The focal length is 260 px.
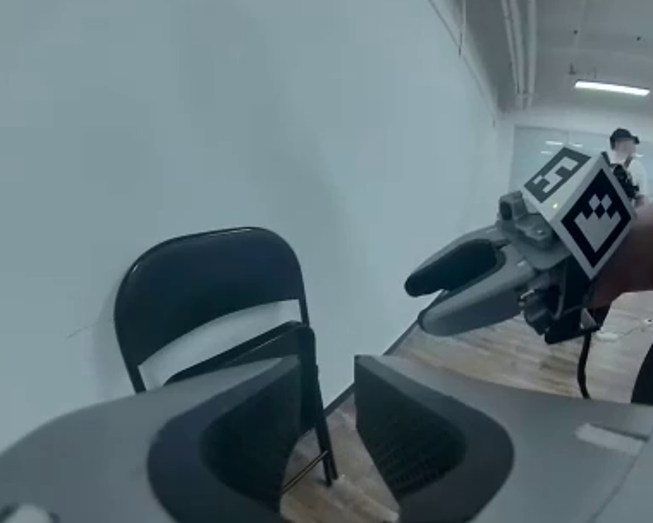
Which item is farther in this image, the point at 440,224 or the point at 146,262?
the point at 440,224

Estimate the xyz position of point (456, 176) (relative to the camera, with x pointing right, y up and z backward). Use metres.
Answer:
(1.021, 0.650, -1.833)

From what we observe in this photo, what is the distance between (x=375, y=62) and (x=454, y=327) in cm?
97.5

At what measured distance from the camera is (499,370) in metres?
1.387

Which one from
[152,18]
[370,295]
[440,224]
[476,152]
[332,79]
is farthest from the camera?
[476,152]

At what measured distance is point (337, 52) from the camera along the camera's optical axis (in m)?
0.641

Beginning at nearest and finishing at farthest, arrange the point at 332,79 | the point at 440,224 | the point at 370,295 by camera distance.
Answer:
the point at 332,79
the point at 370,295
the point at 440,224

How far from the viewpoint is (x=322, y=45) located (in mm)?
593

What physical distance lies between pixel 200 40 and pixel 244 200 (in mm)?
366

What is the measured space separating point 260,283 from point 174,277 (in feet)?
0.693

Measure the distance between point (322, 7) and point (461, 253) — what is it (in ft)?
2.602

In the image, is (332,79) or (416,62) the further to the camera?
(416,62)

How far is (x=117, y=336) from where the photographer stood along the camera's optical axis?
39.1 centimetres

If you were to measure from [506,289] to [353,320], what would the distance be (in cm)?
95.8

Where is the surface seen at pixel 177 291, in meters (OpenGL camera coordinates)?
(-0.291, -0.064, -0.472)

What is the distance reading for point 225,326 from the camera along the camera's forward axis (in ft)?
2.057

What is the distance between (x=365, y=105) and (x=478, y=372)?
1555 millimetres

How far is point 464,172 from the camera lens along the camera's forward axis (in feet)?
6.716

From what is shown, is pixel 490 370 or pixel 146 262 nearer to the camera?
pixel 146 262

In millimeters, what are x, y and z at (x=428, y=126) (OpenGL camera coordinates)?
(569, 735, -1255)

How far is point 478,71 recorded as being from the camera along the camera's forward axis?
194.9 cm

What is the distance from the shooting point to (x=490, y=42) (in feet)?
7.208

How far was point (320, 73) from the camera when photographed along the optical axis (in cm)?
62.4
